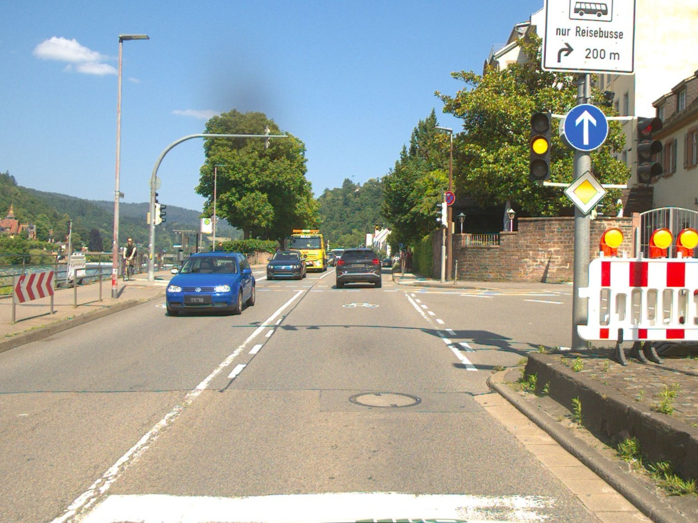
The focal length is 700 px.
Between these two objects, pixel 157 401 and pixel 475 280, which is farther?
pixel 475 280

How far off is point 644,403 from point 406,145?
168 ft

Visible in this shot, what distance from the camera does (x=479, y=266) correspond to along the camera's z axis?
29.9 m

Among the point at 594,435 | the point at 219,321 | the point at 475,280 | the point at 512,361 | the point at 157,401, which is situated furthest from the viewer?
the point at 475,280

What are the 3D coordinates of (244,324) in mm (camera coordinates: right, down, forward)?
(-2087, 1201, 14143)

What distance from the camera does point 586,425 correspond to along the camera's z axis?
600cm

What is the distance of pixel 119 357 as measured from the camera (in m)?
10.1

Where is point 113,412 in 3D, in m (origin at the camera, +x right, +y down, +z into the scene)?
(-2.24, 1.37, 6.79)

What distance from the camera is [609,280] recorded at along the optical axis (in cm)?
736

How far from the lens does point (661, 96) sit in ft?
125

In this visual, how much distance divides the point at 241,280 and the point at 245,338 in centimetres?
528

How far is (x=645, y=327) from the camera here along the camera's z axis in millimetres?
7321

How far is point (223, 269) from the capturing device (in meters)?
17.3

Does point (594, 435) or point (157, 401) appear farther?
point (157, 401)

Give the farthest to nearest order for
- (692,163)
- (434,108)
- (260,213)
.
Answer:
(260,213)
(434,108)
(692,163)

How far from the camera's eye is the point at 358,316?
1560 cm

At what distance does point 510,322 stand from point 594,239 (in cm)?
1436

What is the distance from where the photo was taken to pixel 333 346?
1111cm

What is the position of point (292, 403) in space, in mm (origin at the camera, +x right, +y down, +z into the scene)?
(-574, 1368, 7163)

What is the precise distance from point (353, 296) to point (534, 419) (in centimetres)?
1490

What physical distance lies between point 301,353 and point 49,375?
132 inches

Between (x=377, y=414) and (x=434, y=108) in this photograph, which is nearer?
(x=377, y=414)

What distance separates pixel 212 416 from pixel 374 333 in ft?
21.1
